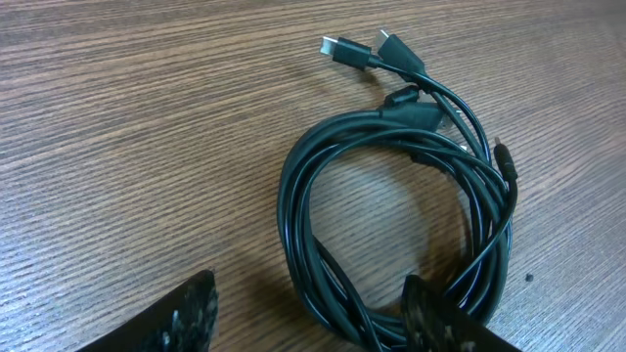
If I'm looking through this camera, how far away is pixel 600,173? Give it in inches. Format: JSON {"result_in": 8.6}
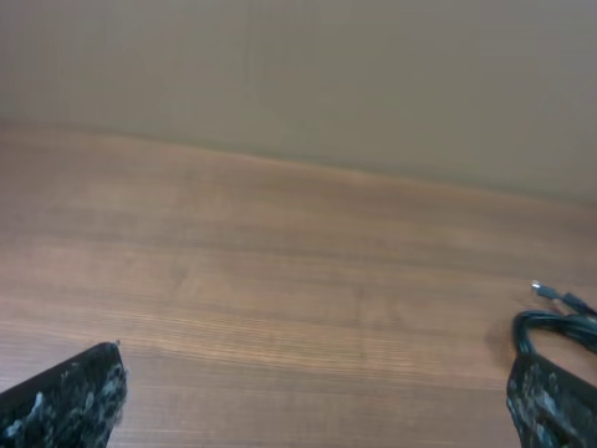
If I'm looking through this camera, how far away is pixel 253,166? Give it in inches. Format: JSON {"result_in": 23.3}
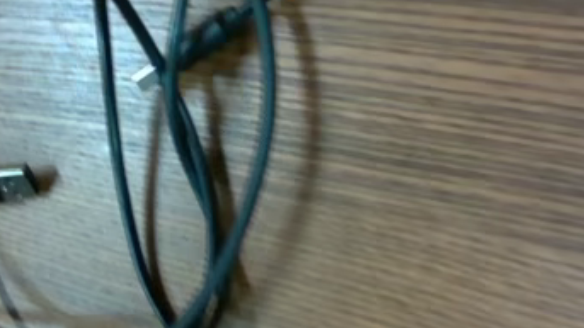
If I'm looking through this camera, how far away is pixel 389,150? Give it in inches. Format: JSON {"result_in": 5.7}
